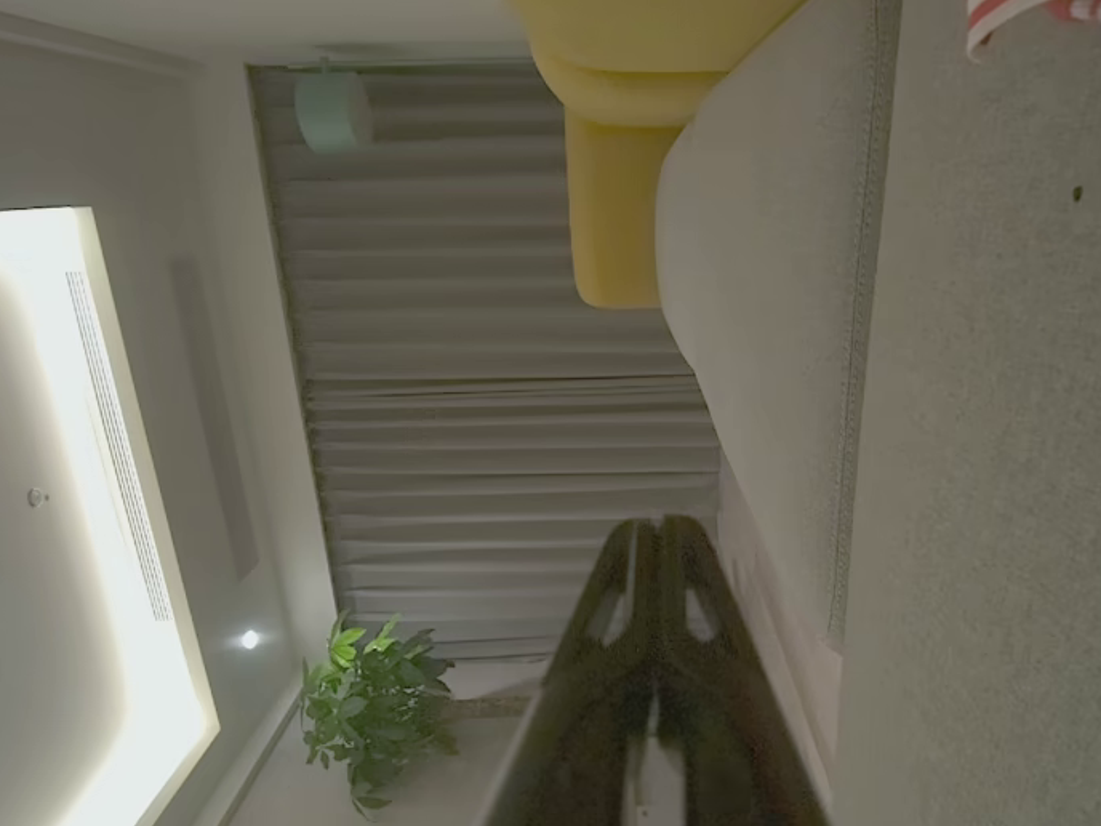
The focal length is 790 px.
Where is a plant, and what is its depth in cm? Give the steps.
Pixel: (373, 693)
Edges: (374, 638), (381, 807)
Apparent size = sqrt((381 - 374)**2 + (807 - 638)**2) = 169 px
Physical size ~ 72.3 cm
Distance = focal length * physical size / apparent size = 790 * 72.3 / 169 = 338.0 cm
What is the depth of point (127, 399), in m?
2.89
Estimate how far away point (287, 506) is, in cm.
395.4
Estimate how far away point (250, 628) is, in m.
3.85
